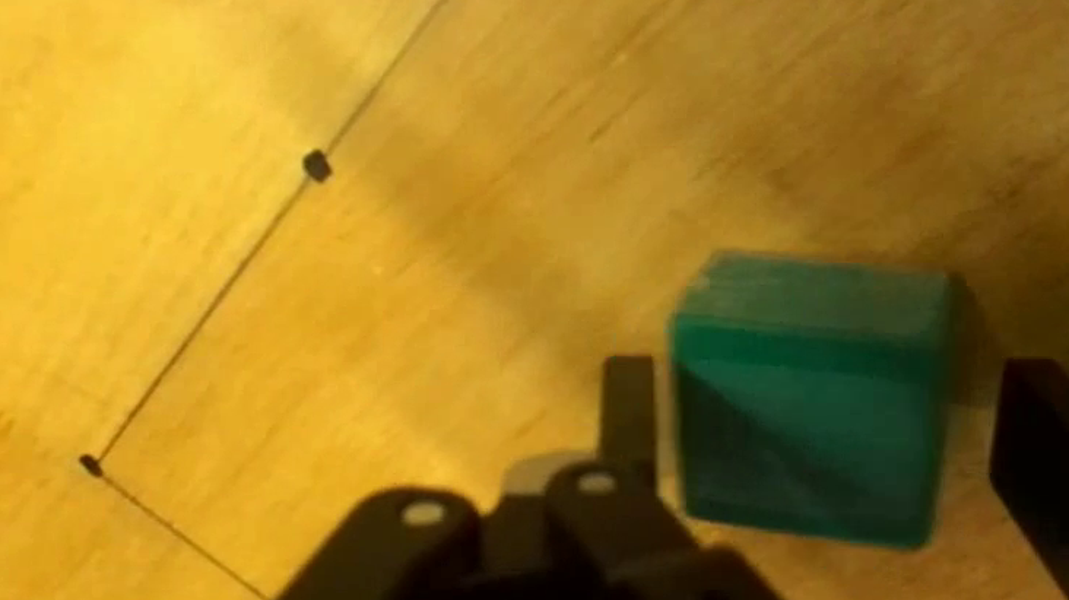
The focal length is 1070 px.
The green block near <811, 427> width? Maybe 4.0 cm.
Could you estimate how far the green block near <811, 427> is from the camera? Roughly 15.5 cm.
